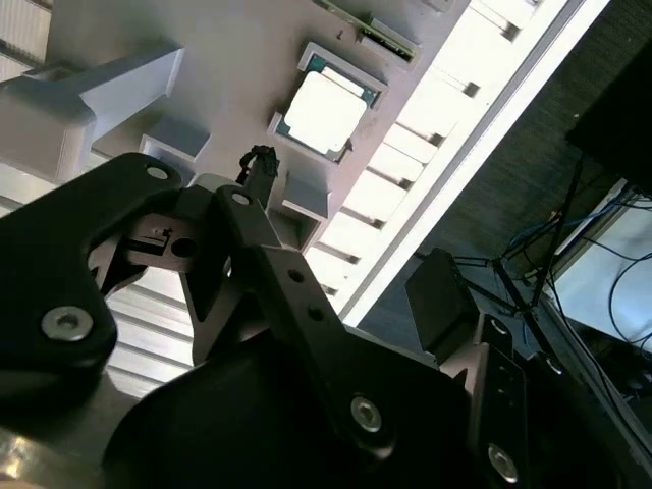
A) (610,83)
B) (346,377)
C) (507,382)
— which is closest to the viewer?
(346,377)

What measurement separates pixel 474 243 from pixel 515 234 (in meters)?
0.137

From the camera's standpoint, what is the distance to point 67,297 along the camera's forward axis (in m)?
0.065

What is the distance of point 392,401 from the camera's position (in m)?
0.070

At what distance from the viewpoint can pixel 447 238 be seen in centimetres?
133.7

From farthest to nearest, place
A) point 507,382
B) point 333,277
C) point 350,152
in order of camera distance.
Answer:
1. point 333,277
2. point 350,152
3. point 507,382

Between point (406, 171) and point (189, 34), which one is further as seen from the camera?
point (406, 171)

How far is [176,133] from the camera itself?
261 millimetres

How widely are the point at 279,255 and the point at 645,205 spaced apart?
1.351 m

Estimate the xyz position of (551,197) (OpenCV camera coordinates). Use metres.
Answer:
(0.709, -0.138, 1.252)

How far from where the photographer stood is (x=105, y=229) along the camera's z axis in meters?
0.082

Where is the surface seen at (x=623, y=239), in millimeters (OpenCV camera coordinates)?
(875, -4, 1167)

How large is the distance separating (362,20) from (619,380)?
6.497 feet

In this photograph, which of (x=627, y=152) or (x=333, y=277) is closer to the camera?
(x=333, y=277)

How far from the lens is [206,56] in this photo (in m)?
0.254

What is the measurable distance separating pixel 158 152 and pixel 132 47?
2.59 inches

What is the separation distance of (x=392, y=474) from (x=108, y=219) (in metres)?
0.072

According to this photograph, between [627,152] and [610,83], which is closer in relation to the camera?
[627,152]

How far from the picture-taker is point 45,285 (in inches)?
2.55

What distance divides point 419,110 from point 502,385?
0.744ft

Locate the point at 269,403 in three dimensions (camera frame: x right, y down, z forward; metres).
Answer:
(-0.009, 0.027, 0.067)

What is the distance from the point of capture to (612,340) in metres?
1.517

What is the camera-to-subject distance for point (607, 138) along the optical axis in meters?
1.055
